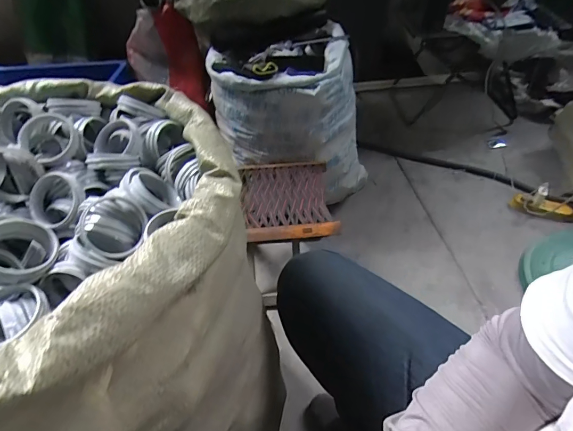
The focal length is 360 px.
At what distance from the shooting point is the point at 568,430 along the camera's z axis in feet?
0.85

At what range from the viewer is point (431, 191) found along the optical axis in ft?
4.25

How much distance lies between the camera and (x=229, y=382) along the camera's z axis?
0.42 meters

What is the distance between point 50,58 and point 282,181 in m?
1.56

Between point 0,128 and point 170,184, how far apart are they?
0.766 ft

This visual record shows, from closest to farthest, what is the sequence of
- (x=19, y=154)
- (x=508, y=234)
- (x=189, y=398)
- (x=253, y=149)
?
(x=189, y=398) < (x=19, y=154) < (x=253, y=149) < (x=508, y=234)

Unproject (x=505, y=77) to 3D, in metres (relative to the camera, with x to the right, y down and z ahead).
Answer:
(0.902, -0.568, 1.500)

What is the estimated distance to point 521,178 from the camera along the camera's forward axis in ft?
4.17

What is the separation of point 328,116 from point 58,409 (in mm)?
866

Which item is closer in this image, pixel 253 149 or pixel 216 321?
pixel 216 321

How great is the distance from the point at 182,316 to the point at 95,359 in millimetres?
80

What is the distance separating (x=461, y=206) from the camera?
48.36 inches

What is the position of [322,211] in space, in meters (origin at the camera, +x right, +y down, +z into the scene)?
(0.088, -0.010, 0.895)

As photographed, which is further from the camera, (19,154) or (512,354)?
(19,154)

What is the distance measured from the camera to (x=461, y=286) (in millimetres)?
1032

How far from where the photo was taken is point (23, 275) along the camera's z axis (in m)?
0.32

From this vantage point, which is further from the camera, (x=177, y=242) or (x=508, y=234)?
(x=508, y=234)

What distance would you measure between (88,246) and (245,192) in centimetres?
63.0

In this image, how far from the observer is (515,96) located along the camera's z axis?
157.3 cm

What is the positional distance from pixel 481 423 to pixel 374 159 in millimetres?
1118

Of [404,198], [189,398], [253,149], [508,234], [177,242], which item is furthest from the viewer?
[404,198]

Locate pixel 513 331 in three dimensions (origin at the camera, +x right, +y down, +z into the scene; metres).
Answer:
(0.211, 0.107, 0.338)

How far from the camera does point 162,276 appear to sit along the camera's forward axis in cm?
28.5
